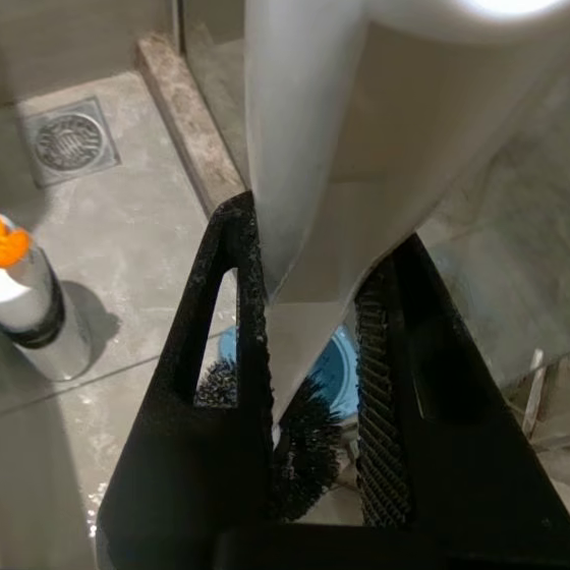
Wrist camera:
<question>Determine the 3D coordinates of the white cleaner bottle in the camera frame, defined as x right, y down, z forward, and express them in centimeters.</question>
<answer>-16.6, 2.3, 46.4</answer>
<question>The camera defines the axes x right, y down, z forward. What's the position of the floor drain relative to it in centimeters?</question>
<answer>-21.7, -14.2, 79.2</answer>
